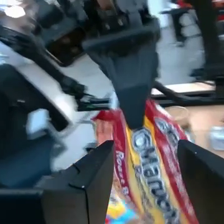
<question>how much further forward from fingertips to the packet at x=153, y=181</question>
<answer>Around 31 millimetres.</answer>
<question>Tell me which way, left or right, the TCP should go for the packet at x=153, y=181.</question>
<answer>Right.</answer>
